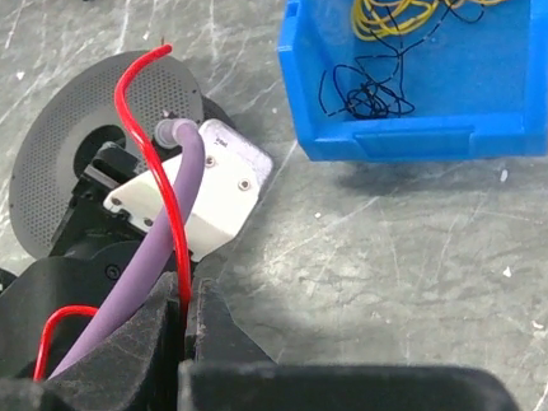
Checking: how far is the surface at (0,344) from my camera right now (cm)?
19.4

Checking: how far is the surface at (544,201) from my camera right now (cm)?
37.4

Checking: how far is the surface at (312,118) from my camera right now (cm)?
38.1

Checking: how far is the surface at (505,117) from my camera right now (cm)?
34.5

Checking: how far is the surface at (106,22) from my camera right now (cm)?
61.6

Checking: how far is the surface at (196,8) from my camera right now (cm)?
56.7

